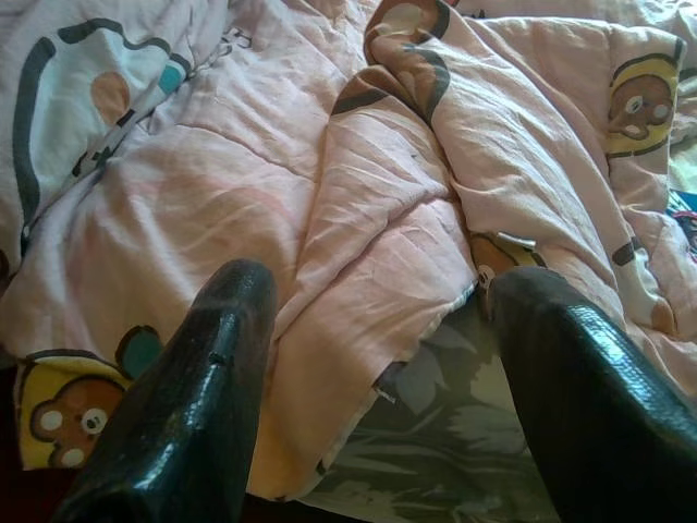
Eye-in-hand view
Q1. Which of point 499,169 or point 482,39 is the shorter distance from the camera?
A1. Going with point 499,169.

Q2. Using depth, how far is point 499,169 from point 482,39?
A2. roughly 16.6 centimetres

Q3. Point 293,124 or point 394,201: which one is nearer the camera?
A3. The nearer one is point 394,201.

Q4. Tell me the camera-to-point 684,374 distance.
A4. It's about 26.0 centimetres away.

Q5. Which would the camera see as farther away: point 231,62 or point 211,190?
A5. point 231,62

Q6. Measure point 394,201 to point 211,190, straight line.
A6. Straight line: 11.8 centimetres.

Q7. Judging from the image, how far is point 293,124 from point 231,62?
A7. About 10.1 centimetres apart.

